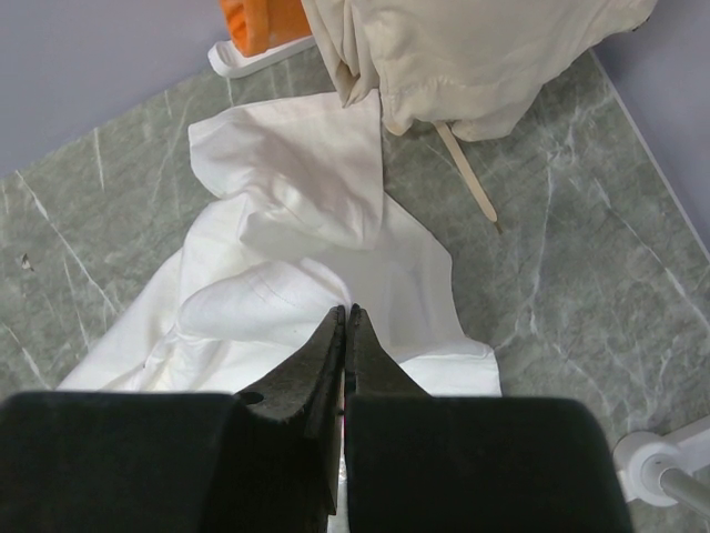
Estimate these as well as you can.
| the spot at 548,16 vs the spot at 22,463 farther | the spot at 548,16 |
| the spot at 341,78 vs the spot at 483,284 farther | the spot at 483,284 |
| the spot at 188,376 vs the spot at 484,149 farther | the spot at 484,149 |
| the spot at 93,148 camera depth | 441 mm |
